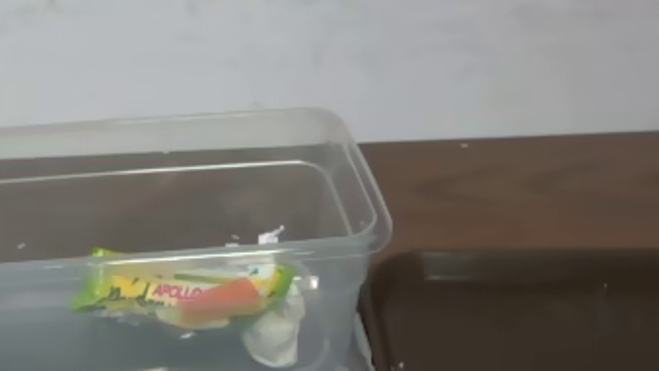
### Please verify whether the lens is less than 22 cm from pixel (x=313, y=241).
No

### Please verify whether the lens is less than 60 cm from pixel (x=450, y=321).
Yes

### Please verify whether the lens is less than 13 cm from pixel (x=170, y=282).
No

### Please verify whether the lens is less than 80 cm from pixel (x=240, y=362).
Yes

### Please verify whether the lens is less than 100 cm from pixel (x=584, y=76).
Yes

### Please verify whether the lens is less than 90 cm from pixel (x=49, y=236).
Yes

